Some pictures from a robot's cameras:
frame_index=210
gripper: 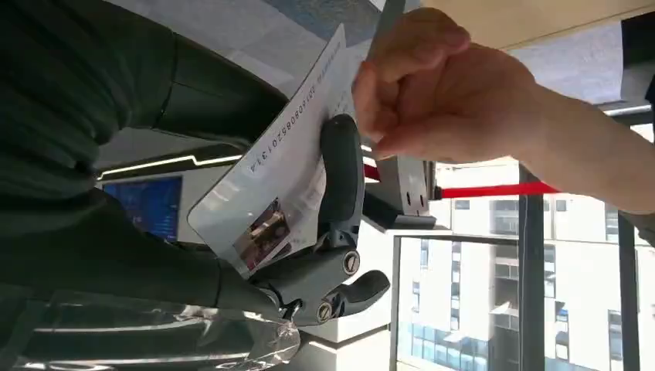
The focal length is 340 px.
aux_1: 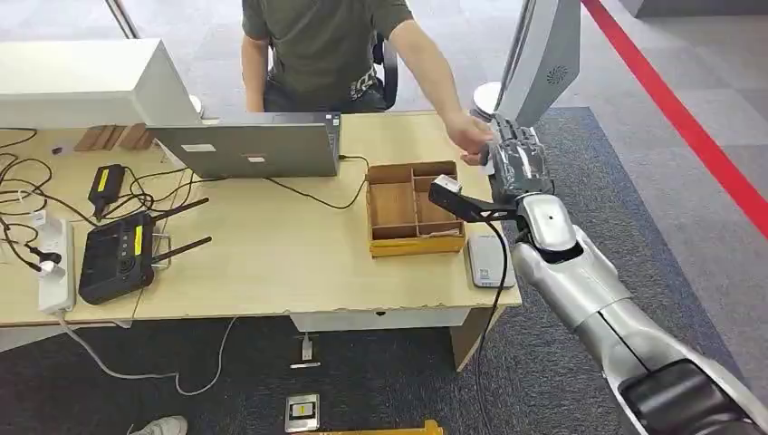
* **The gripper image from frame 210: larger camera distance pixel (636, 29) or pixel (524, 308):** pixel (524, 308)
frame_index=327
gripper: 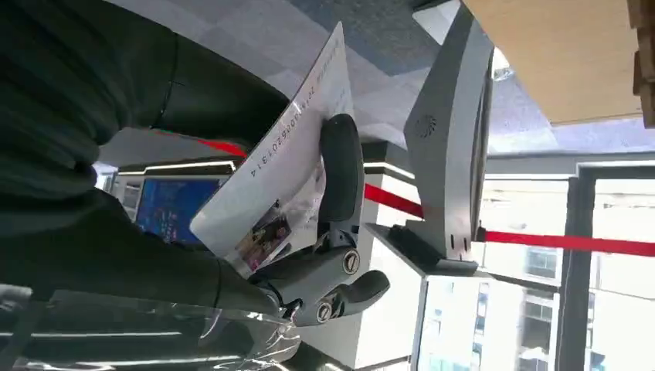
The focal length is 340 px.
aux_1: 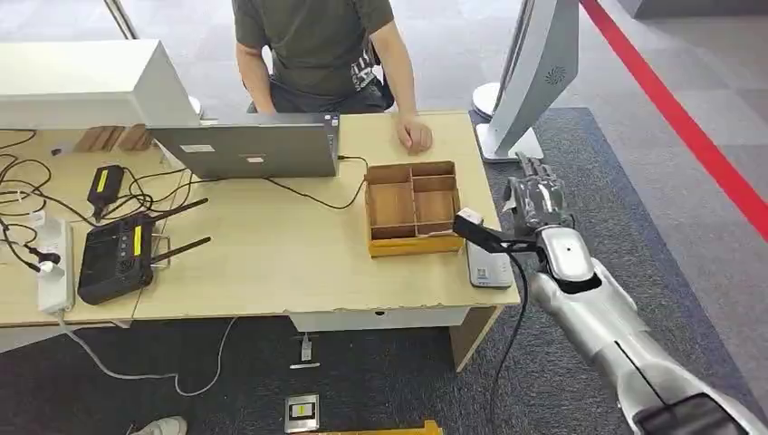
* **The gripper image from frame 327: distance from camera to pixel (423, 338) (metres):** 3.81
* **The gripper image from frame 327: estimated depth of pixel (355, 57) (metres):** 1.92
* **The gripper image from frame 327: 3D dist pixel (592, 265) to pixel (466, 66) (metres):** 2.55
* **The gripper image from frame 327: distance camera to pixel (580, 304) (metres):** 2.76
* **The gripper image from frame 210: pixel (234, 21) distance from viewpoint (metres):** 1.80
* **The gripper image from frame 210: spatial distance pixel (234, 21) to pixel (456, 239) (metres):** 3.01
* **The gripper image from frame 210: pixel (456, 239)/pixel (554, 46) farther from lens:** pixel (456, 239)
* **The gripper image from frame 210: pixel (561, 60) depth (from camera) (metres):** 2.16
